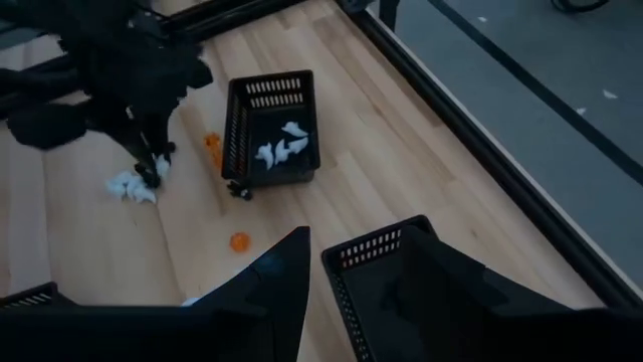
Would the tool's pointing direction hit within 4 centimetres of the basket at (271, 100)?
Nope.
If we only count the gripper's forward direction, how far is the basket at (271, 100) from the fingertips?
That'd be 36.8 centimetres.
